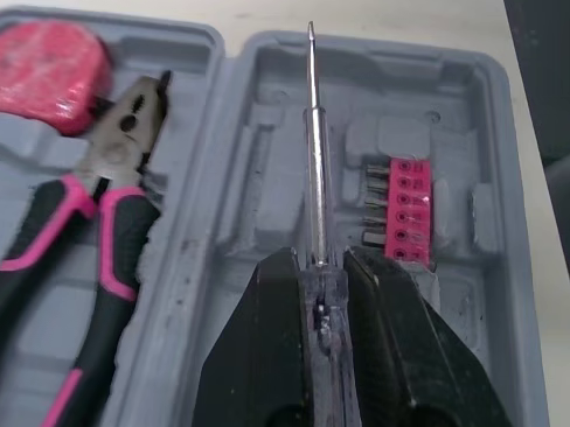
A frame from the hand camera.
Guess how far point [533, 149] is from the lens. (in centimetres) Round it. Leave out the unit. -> 21
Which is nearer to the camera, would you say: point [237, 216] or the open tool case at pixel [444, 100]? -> point [237, 216]
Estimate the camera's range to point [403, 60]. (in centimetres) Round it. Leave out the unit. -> 21
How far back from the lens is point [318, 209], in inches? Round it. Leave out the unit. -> 4
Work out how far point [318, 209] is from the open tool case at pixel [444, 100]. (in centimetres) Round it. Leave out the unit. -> 13
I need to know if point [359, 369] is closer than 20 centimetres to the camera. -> Yes
